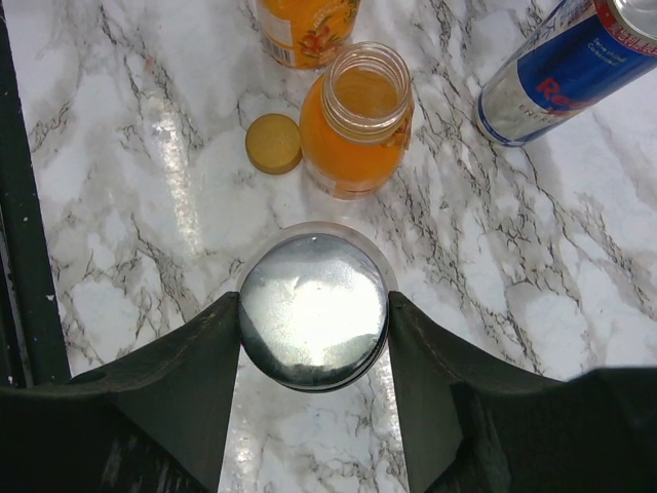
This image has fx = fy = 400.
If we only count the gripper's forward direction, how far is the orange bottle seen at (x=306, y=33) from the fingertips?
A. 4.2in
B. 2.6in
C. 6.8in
C
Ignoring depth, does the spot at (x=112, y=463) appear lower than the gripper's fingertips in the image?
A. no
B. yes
B
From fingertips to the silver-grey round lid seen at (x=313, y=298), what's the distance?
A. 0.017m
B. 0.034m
A
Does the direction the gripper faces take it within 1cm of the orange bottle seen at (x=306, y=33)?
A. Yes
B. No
B
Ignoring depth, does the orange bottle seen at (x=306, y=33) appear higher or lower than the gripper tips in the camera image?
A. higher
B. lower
A
